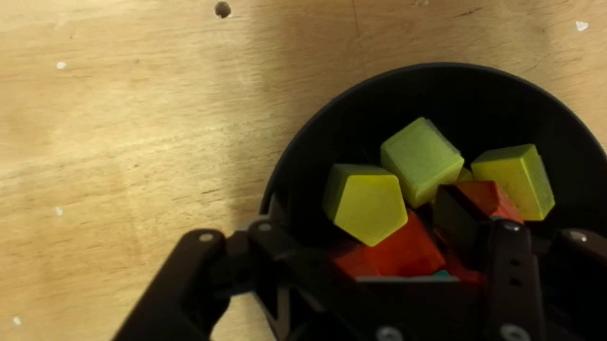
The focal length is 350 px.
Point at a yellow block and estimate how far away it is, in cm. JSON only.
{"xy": [510, 166], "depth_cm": 17.4}
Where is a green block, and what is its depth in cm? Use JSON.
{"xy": [422, 159], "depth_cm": 17.2}
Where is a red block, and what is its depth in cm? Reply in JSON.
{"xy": [483, 192], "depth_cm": 17.1}
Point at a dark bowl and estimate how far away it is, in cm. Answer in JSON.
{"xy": [490, 110], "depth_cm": 17.8}
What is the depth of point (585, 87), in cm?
22.4
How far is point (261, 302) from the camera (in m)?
0.115
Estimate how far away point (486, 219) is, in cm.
12.9
